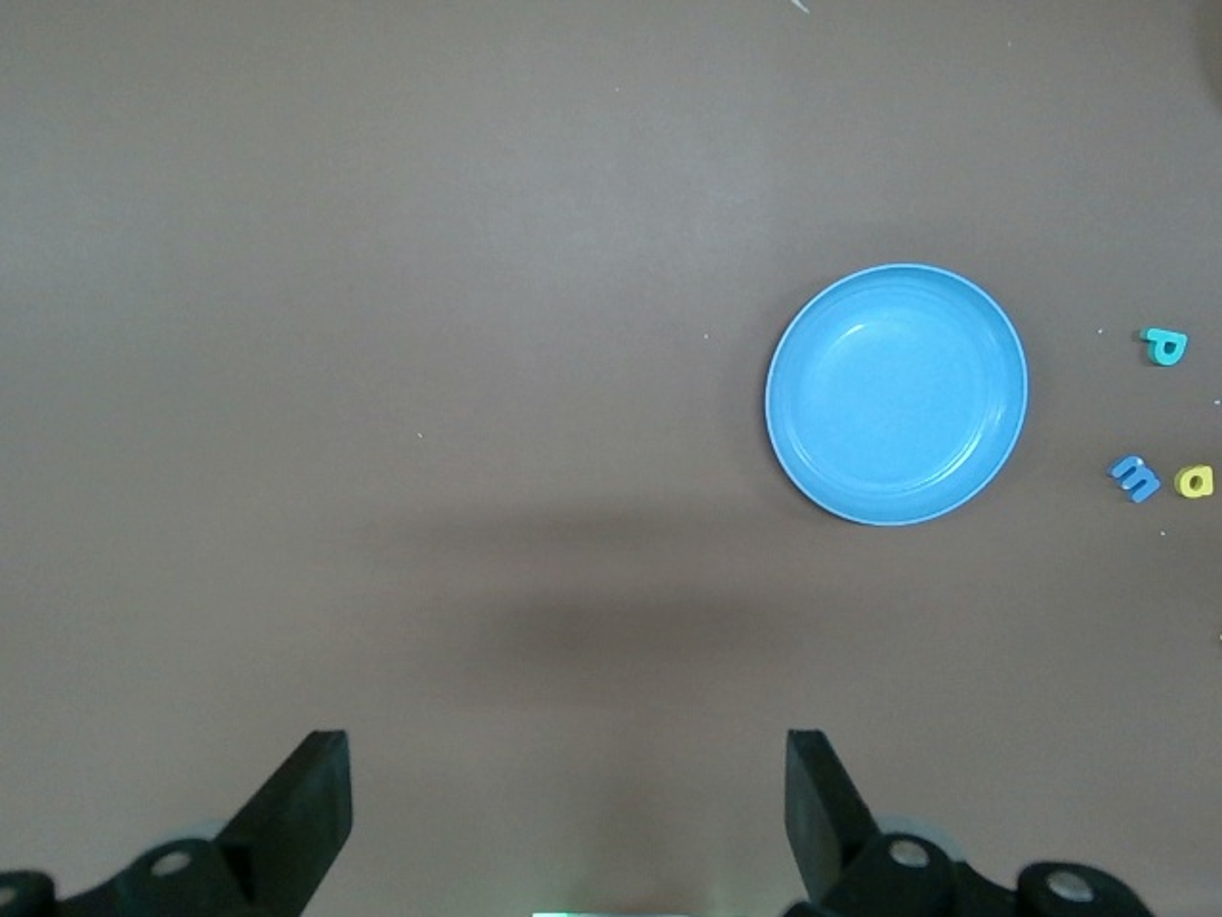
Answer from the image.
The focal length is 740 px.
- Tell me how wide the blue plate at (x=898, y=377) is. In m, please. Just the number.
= 0.194
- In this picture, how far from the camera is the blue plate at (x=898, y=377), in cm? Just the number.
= 57.0
